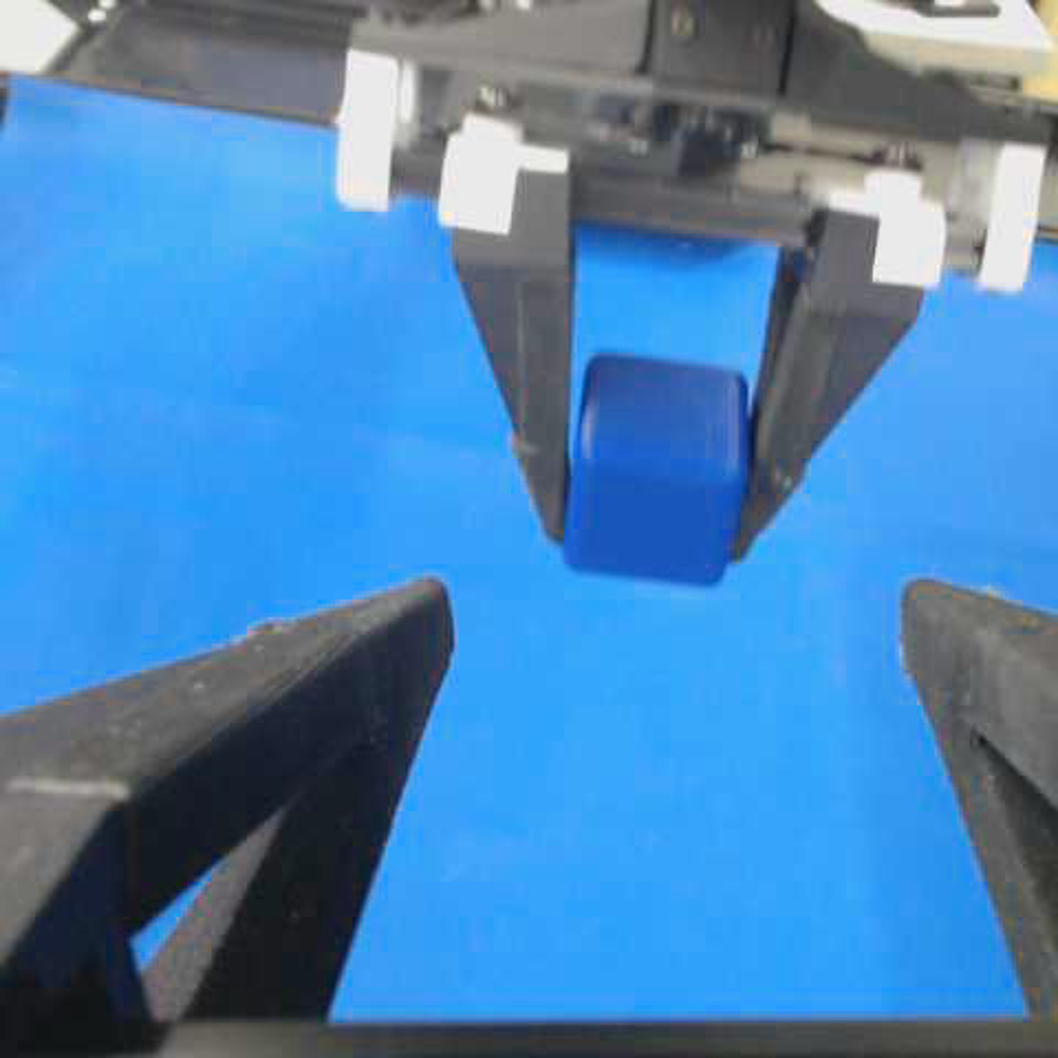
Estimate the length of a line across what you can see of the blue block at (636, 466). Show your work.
Actual span ≈ 3.1 cm
Endpoints: (571, 458), (746, 480)
Span in the image = √((746 - 571)² + (480 - 458)²) = 176 px
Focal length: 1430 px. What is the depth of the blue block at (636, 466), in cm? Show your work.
Depth = focal length × actual span / span in the image = 1430 × 3.1 / 176 = 25.2 cm
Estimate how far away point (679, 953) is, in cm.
42.5
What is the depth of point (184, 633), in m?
0.478
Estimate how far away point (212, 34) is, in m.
0.786
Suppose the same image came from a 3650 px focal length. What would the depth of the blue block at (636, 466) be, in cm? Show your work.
Depth = focal length × actual span / span in the image = 3650 × 3.1 / 176 = 64.3 cm
